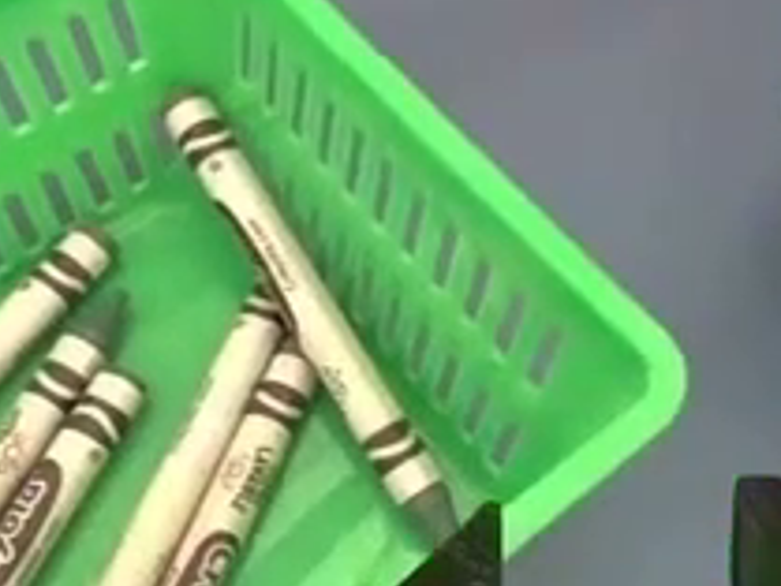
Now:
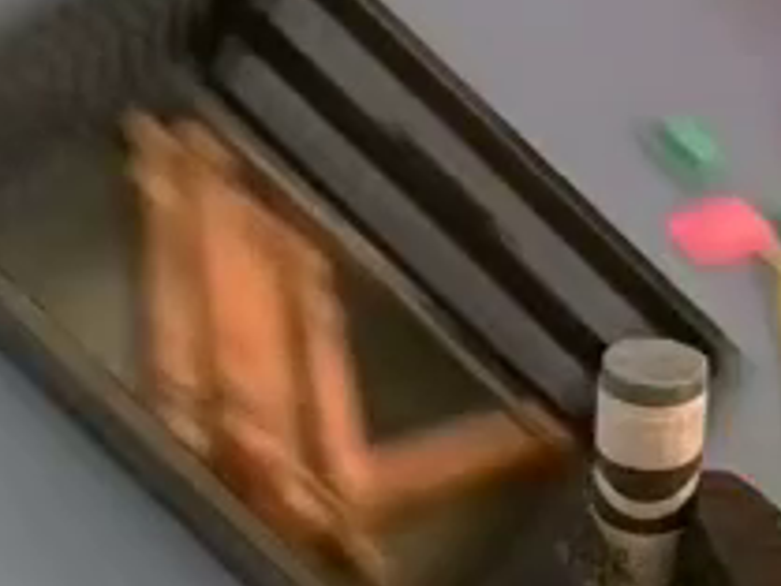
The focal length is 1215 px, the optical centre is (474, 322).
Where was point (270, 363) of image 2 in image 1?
out of view
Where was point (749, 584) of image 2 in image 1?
on the gripper
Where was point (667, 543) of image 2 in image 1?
on the gripper
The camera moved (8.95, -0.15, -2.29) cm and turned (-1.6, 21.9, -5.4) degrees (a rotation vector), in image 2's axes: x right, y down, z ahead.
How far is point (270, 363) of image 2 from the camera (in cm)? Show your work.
In image 1: out of view, so can't triangulate
Depth by eye ≈ 27.0 cm
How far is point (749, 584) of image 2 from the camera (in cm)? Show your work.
In image 1: it moves with the camera, so can't triangulate
Depth by eye ≈ 7.9 cm
